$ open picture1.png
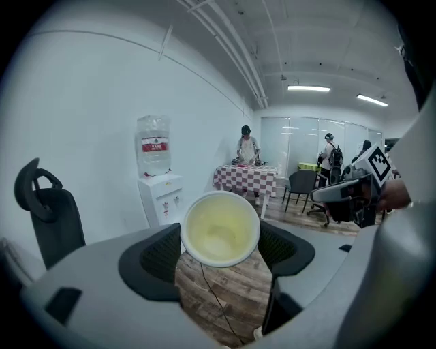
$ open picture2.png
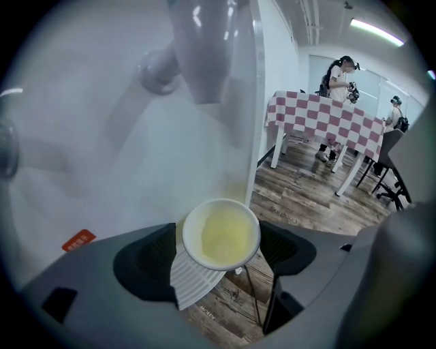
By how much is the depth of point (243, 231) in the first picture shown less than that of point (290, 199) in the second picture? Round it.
2 ft
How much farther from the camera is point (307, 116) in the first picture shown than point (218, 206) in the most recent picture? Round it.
8 ft
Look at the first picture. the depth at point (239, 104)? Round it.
7 ft
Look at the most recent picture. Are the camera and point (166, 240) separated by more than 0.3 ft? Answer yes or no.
no
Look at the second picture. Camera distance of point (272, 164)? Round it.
3 ft
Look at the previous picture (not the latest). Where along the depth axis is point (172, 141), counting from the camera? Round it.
3 ft
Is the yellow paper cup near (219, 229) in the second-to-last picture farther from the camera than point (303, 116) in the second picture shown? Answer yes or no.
no
